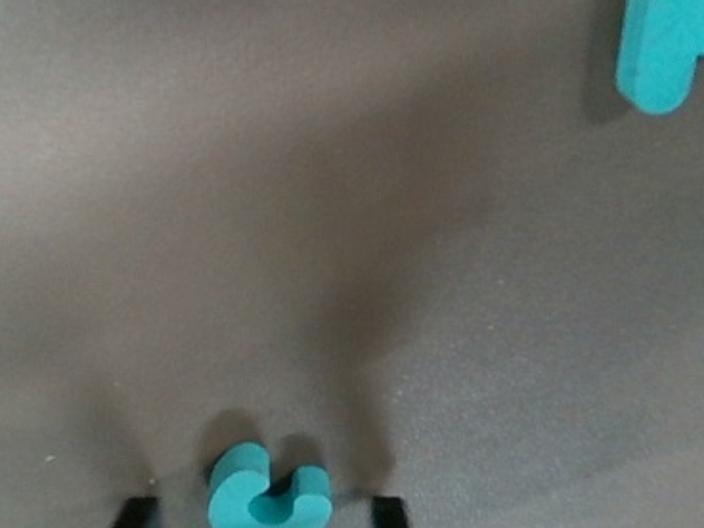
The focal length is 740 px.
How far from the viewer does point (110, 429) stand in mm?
143

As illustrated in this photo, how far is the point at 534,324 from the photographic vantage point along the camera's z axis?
0.14 m

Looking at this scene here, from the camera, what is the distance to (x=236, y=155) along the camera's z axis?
0.386 ft

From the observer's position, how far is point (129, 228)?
0.12 metres

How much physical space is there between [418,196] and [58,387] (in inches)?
2.98

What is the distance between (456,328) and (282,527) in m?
0.06

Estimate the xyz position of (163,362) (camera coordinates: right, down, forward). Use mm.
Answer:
(-35, 18, 136)

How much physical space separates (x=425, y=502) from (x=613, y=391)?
46mm

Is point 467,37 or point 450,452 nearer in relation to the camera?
point 467,37

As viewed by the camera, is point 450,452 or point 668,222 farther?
point 450,452

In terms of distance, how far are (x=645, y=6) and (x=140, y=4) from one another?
0.07m

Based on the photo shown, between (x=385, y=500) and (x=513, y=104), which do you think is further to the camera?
(x=385, y=500)

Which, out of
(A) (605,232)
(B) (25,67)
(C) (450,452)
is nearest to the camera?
(B) (25,67)

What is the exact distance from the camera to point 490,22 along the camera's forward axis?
0.11 m

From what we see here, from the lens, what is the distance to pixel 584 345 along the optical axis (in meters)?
0.14

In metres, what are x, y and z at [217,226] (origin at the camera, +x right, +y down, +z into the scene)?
(-0.023, -0.006, 0.124)

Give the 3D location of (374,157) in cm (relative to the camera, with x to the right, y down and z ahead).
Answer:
(0.3, -1.7, 12.0)

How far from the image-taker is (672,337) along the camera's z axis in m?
0.14

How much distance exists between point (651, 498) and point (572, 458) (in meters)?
0.02

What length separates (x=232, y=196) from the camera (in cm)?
12.1

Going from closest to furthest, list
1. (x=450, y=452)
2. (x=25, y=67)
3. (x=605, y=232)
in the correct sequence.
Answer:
(x=25, y=67) < (x=605, y=232) < (x=450, y=452)

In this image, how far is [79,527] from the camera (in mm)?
155

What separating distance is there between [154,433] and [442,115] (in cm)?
8.2
